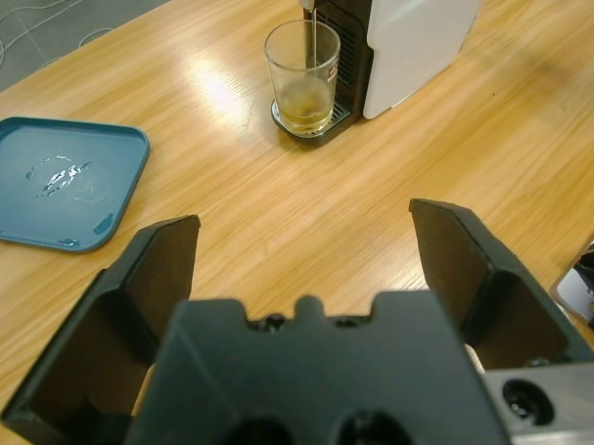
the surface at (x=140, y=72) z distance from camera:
44.1 centimeters
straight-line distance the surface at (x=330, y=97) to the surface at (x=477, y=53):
27.5 centimeters
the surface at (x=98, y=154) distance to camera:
37.5 centimeters
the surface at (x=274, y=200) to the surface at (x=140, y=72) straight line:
30.0 centimeters
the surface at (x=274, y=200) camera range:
33.9 centimeters
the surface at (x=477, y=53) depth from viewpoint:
42.8 centimeters
